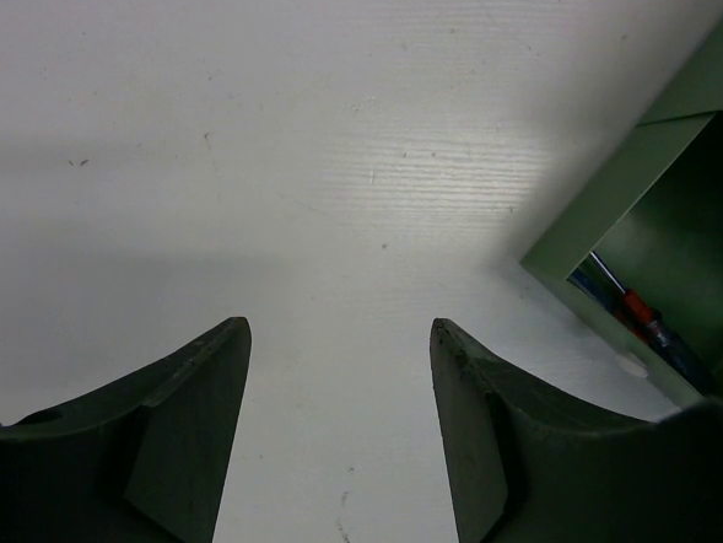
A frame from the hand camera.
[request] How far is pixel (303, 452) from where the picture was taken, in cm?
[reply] 32 centimeters.
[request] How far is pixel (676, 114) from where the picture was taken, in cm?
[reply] 28 centimeters.
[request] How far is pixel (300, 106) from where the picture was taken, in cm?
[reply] 28 centimeters.
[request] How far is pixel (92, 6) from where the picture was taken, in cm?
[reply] 25 centimeters.
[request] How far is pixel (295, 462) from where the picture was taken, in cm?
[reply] 32 centimeters.
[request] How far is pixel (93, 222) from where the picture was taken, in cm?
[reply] 27 centimeters.
